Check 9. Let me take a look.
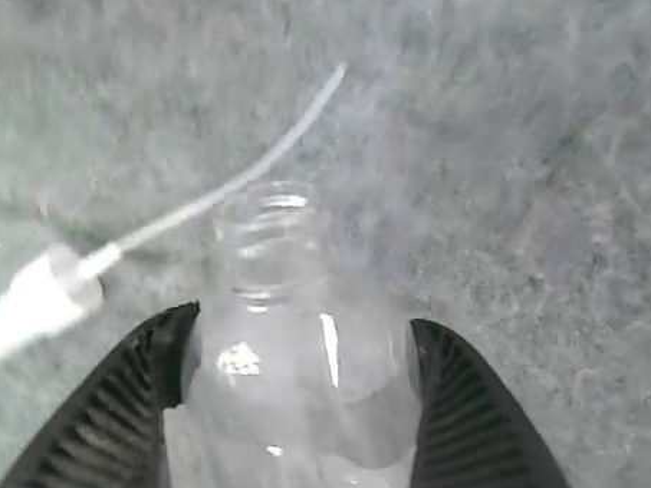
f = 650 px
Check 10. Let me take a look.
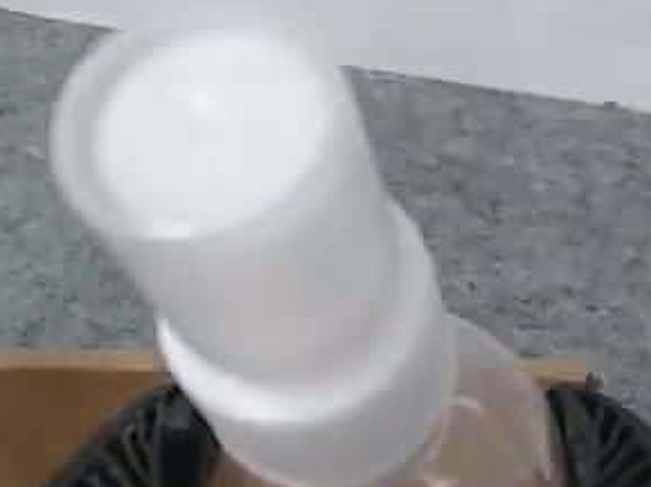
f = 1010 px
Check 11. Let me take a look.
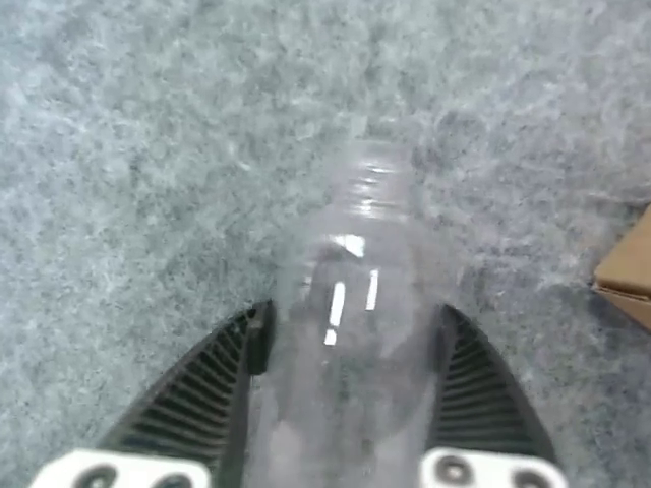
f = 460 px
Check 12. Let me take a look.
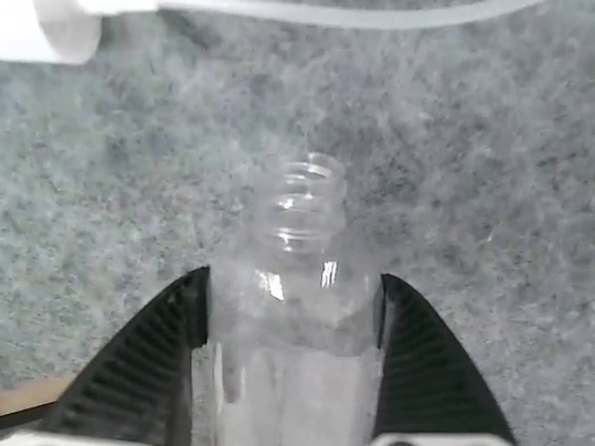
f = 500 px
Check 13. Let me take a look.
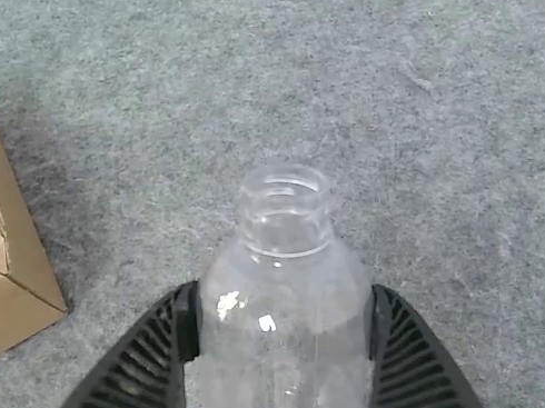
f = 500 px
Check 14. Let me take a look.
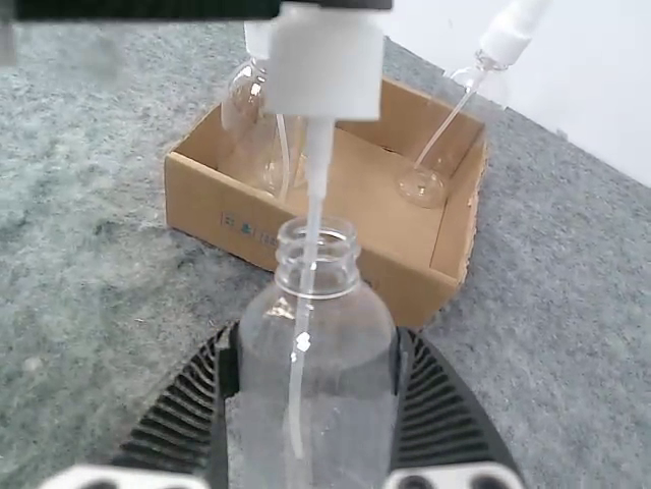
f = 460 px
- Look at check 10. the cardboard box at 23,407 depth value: 20 cm
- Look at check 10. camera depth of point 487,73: 32 cm
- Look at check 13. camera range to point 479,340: 22 cm
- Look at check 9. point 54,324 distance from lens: 21 cm
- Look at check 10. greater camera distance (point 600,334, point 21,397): point 600,334
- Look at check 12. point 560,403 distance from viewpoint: 17 cm
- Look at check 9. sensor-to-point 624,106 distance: 22 cm
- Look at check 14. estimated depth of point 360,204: 31 cm
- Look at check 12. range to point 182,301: 12 cm
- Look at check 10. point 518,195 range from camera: 29 cm
